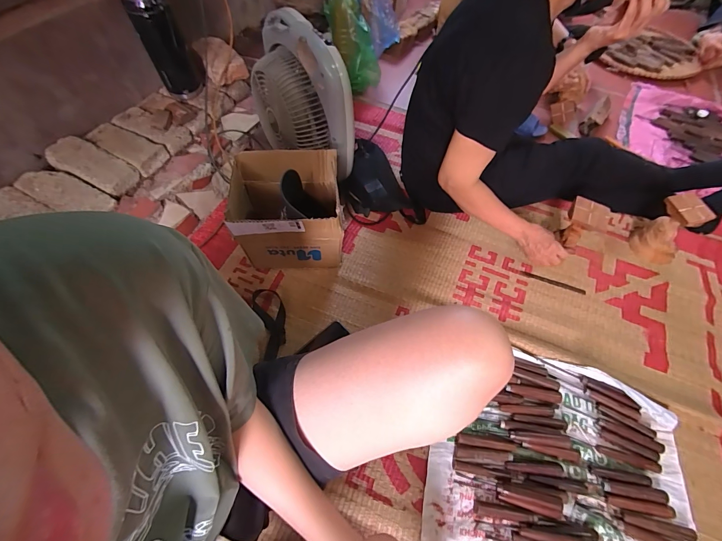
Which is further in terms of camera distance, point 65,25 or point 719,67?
point 719,67

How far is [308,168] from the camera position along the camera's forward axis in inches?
29.92

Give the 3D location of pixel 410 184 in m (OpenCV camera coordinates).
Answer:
(0.132, -0.229, 0.870)

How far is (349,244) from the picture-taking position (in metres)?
0.90

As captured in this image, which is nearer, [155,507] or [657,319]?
[155,507]

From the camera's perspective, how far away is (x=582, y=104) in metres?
1.27

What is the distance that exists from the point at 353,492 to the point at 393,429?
34.5cm

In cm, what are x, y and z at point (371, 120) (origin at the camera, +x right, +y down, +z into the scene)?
(3.6, -53.5, 117.2)

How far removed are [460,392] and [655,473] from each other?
62.0cm

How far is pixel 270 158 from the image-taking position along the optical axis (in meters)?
0.74

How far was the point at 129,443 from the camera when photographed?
21.4cm

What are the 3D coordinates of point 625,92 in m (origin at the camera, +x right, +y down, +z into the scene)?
(1.071, -0.720, 1.328)

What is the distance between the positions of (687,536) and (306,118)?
1085 mm

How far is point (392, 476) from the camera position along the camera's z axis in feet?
2.04

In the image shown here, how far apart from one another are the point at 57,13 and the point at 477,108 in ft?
3.10

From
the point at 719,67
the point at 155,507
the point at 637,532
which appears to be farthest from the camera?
the point at 719,67

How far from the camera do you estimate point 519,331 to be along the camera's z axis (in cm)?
78.4

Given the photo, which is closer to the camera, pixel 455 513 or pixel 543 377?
pixel 455 513

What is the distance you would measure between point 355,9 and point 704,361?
1353 mm

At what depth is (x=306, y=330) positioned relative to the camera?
771 millimetres

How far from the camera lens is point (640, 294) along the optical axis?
845 millimetres

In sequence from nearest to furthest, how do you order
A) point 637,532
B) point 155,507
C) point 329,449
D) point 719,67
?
point 155,507 → point 329,449 → point 637,532 → point 719,67

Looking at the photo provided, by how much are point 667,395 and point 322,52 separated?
103.1 centimetres
